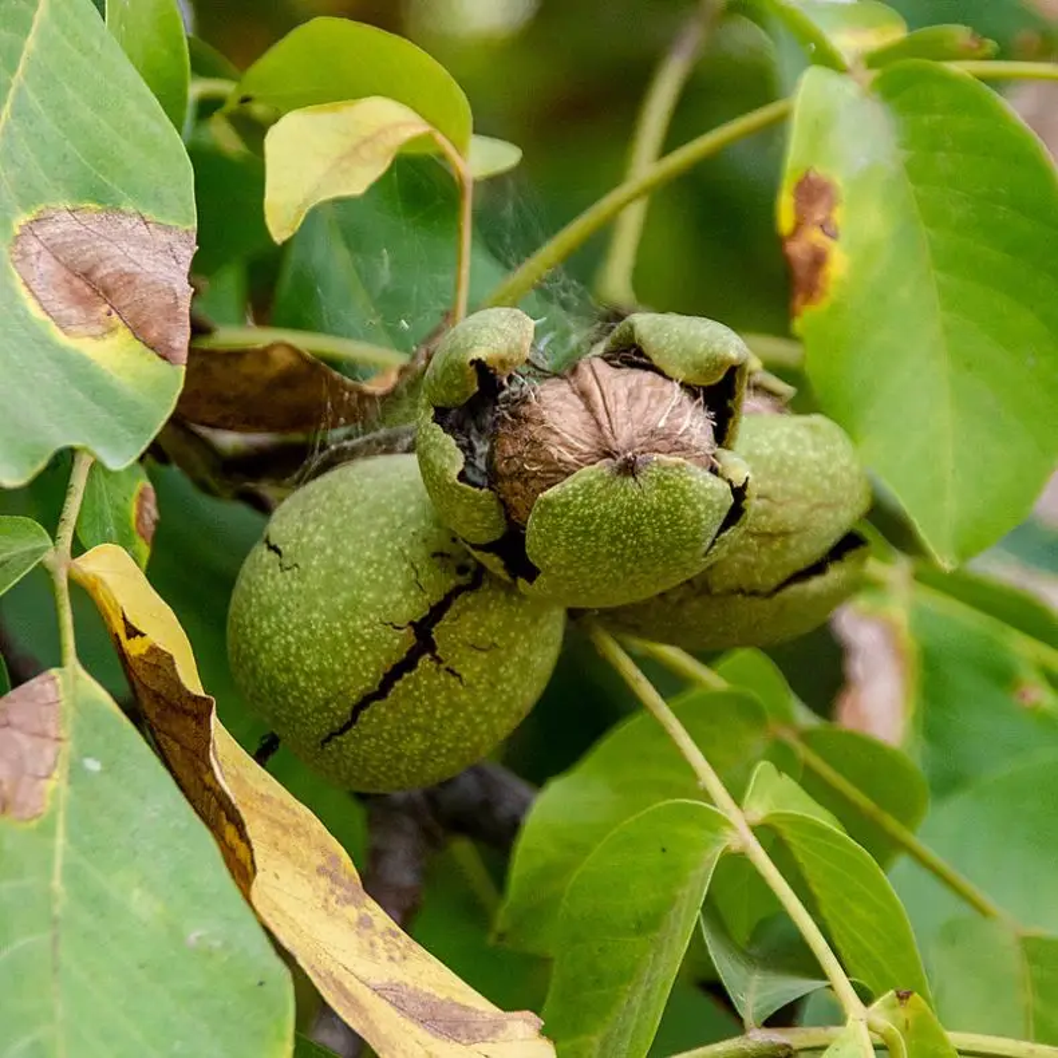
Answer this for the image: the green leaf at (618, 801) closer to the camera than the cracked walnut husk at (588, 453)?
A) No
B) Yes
A)
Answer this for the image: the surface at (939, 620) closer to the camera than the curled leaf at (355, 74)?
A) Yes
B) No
B)
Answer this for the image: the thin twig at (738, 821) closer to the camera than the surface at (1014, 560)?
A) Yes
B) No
A)
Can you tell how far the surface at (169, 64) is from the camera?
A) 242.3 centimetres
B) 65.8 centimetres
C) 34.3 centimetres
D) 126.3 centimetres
C)
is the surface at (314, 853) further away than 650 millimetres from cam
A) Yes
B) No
B)
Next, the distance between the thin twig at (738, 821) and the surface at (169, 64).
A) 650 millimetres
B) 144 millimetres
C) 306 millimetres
B)
